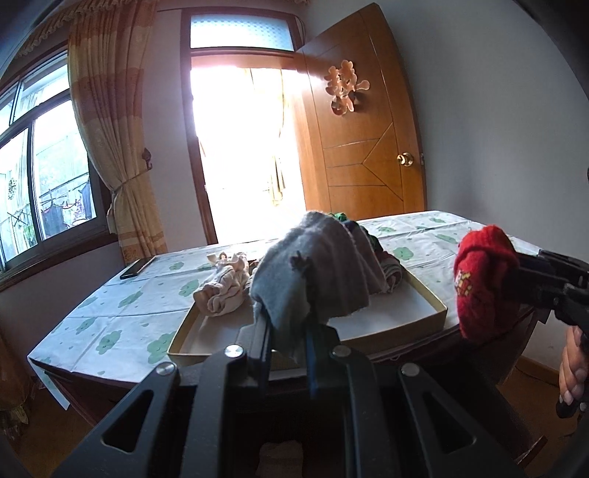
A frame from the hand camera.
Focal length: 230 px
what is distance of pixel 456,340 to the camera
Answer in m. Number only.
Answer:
0.19
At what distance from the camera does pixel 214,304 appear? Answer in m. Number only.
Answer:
0.29
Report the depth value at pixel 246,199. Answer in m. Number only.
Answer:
2.93
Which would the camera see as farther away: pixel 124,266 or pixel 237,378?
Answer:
pixel 124,266
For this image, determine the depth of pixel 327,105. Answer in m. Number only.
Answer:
1.15
